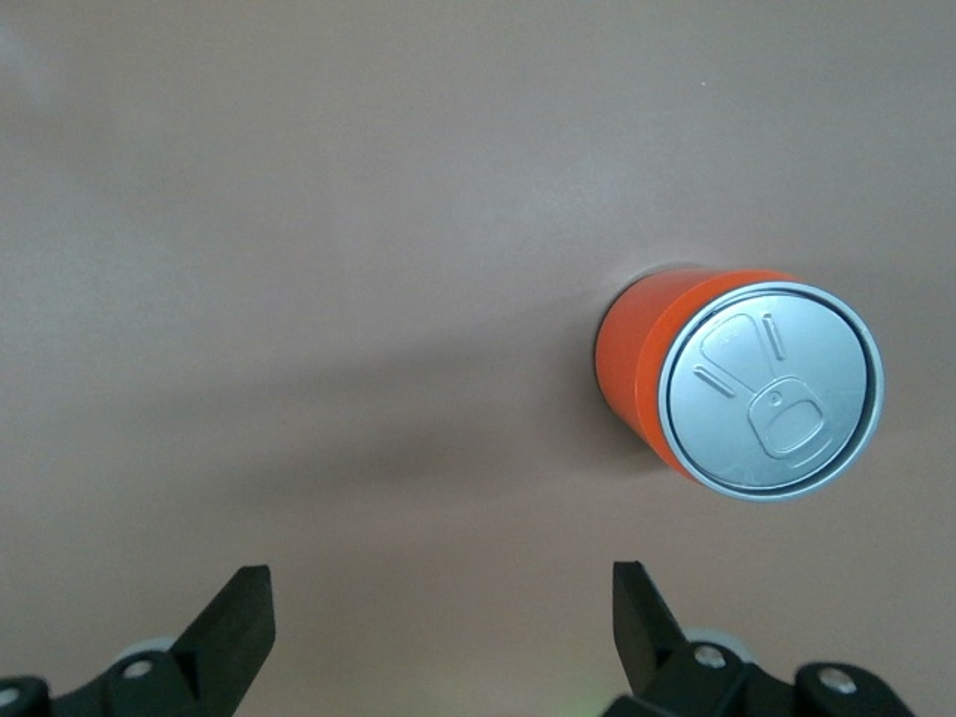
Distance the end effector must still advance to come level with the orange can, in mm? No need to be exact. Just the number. 256
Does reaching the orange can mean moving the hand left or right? right
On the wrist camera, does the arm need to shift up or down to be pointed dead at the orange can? up
